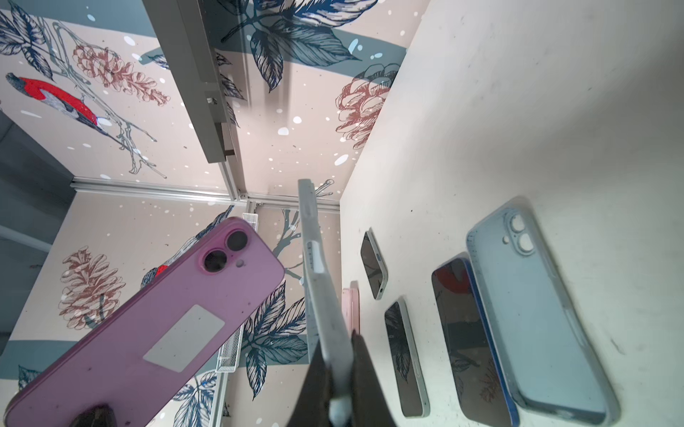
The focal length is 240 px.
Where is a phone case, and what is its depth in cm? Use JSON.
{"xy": [556, 381], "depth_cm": 18.2}
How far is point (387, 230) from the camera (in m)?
0.503
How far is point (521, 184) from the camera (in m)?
0.221
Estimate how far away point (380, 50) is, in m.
0.491
